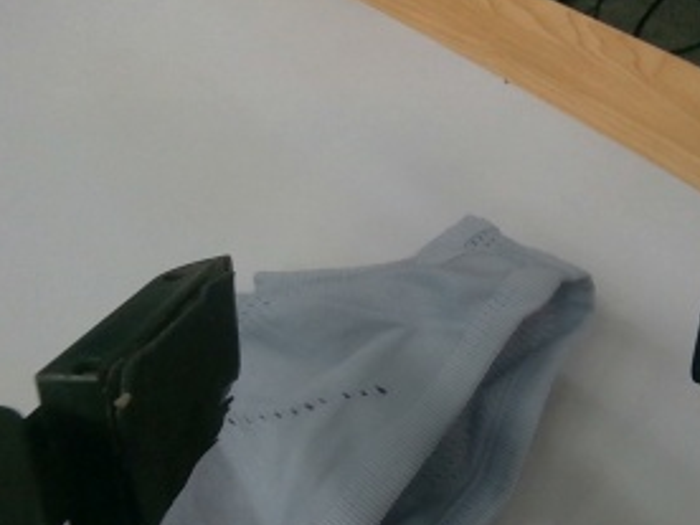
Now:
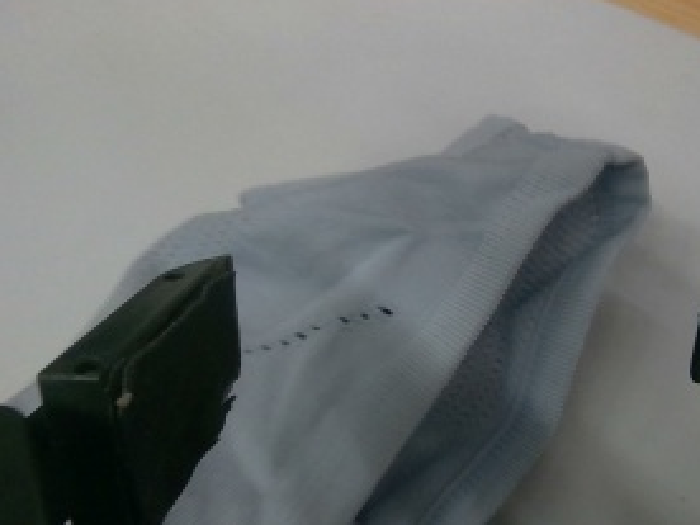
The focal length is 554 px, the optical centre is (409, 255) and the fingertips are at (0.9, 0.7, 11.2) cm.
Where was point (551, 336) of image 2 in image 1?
[512, 413]
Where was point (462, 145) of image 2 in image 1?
[445, 246]
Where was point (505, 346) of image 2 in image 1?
[474, 420]
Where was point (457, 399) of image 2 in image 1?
[432, 463]
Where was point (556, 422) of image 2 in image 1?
[514, 486]
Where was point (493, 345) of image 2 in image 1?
[465, 419]
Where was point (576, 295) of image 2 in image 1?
[534, 380]
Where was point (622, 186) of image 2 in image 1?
[574, 295]
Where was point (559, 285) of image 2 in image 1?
[520, 371]
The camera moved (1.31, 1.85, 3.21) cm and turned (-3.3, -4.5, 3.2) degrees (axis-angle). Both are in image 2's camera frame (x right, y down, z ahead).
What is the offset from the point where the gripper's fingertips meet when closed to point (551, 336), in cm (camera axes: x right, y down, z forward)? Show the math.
Same point in image 1: (512, 413)
Lens distortion: small
With the camera's turn undone = (512, 413) rotated by (3.3, 4.5, -3.2) degrees = (564, 374)
Shift in y = 374 - 336 = 38 px
Pixels from centre = 374 - 255 = 119 px
Depth = (focal length × move down - pixels from centre × move ahead) / shift = (554 × 1.85 - 119 × 3.21) / 38 = (1024.9 - 381.99) / 38 = 642.91 / 38 = 16.9 cm
Right of the camera = (x - centre x) × depth / focal length = (551 - 409) × 16.9 / 554 = 4.3 cm
Down from the camera = (y - centre y) × depth / focal length = (336 - 255) × 16.9 / 554 = 2.5 cm
From the fingertips = (right, down, depth) - fingertips = (4.3, 2.5, 16.9) - (0.9, 0.7, 11.2) = (3.4, 1.8, 5.7) cm
Between the fingers? no
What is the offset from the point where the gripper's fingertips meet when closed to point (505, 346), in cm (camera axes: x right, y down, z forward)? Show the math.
Same point in image 1: (474, 420)
Lens distortion: small
With the camera's turn undone = (474, 420) rotated by (3.3, 4.5, -3.2) degrees = (526, 383)
Shift in y = 383 - 346 = 37 px
Pixels from centre = 383 - 255 = 128 px
Depth = (focal length × move down - pixels from centre × move ahead) / shift = (554 × 1.85 - 128 × 3.21) / 37 = (1024.9 - 410.88) / 37 = 614.02 / 37 = 16.6 cm
Right of the camera = (x - centre x) × depth / focal length = (505 - 409) × 16.6 / 554 = 2.9 cm
Down from the camera = (y - centre y) × depth / focal length = (346 - 255) × 16.6 / 554 = 2.7 cm
From the fingertips = (right, down, depth) - fingertips = (2.9, 2.7, 16.6) - (0.9, 0.7, 11.2) = (2.0, 2.0, 5.4) cm
Between the fingers? no
